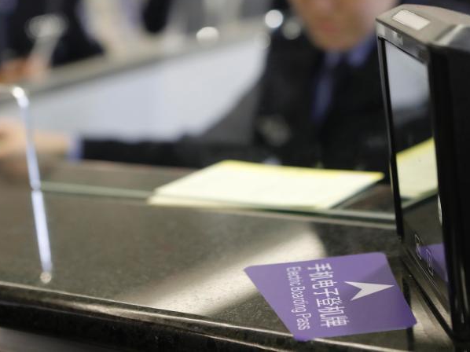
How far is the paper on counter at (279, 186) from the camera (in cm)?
82.0
